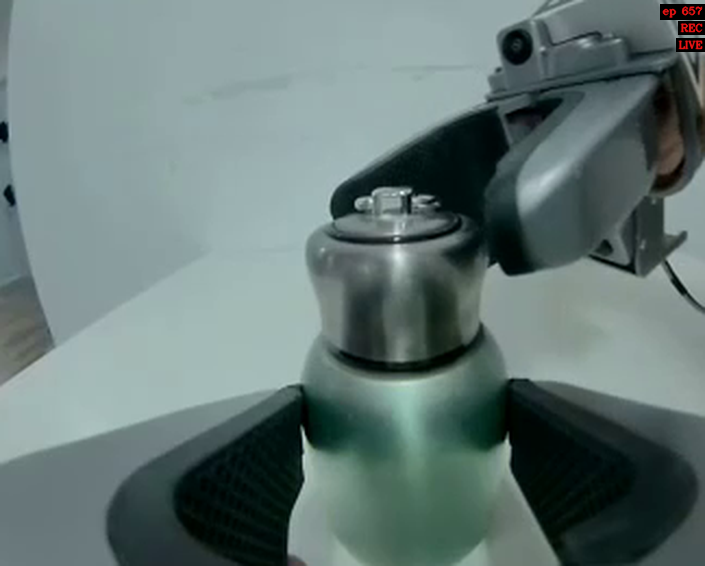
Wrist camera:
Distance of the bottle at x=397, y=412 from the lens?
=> Roughly 7.2 centimeters.
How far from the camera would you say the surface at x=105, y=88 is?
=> Roughly 51.0 centimeters.
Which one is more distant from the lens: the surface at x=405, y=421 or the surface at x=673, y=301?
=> The surface at x=673, y=301.
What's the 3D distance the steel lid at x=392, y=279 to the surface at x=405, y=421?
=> Roughly 3.3 centimeters.
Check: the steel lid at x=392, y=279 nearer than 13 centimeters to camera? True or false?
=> True.
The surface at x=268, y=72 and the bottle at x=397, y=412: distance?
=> Roughly 56.5 centimeters.
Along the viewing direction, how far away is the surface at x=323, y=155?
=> Roughly 51.1 centimeters.
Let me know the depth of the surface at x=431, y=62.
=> Roughly 43.2 centimeters.
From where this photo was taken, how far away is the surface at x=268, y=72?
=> Roughly 47.1 centimeters.
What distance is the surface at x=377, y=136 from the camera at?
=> Roughly 48.8 centimeters.
